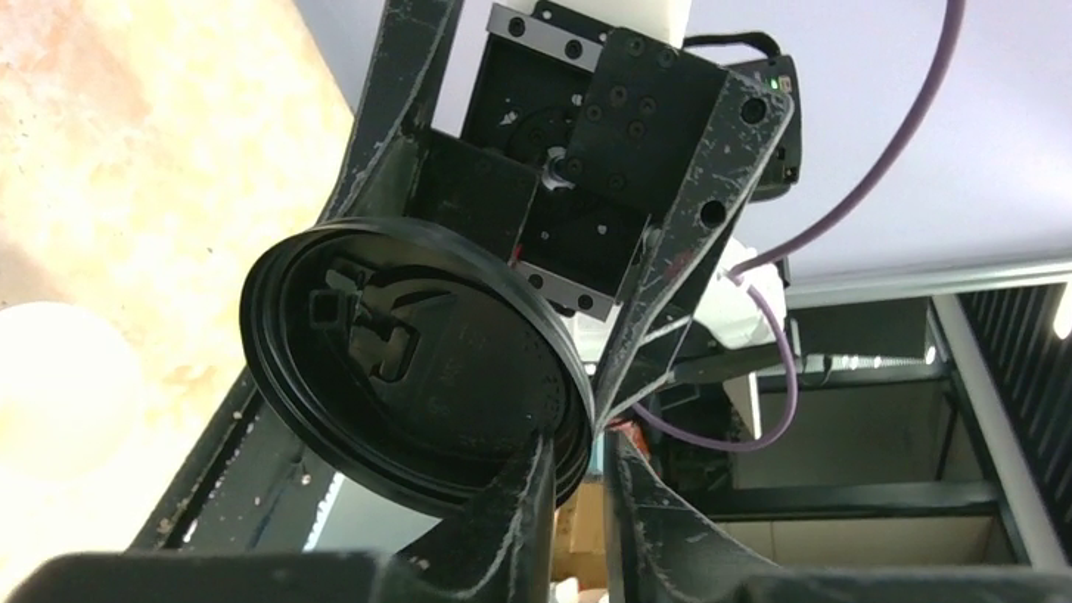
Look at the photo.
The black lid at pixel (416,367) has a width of 89 millimetres.
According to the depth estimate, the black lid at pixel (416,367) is 164 millimetres from the camera.
